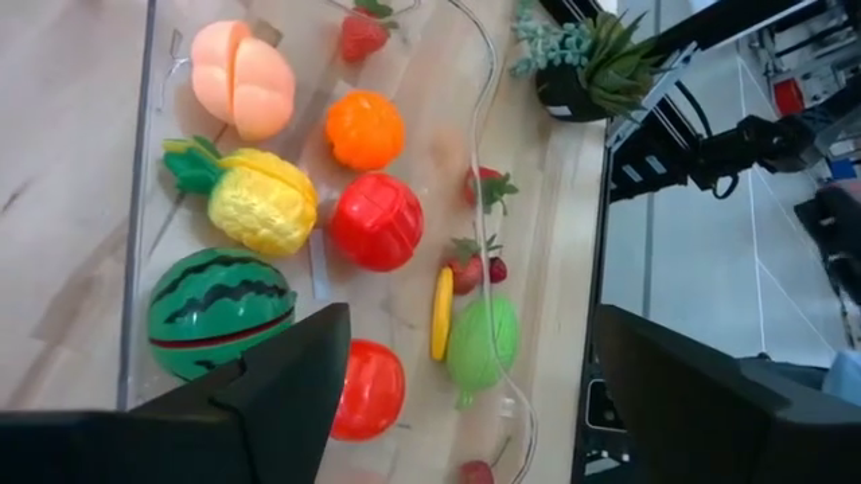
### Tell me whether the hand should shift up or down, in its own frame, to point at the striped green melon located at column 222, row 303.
down

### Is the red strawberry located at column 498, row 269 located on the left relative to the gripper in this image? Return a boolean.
false

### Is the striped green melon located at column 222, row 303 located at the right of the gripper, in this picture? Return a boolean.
false

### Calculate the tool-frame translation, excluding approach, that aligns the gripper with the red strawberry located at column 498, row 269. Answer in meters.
0.040 meters to the right; 0.080 meters down

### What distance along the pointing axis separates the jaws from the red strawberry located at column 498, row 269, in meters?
~0.222 meters

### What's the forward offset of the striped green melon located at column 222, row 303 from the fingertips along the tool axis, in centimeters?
~6.5 centimeters

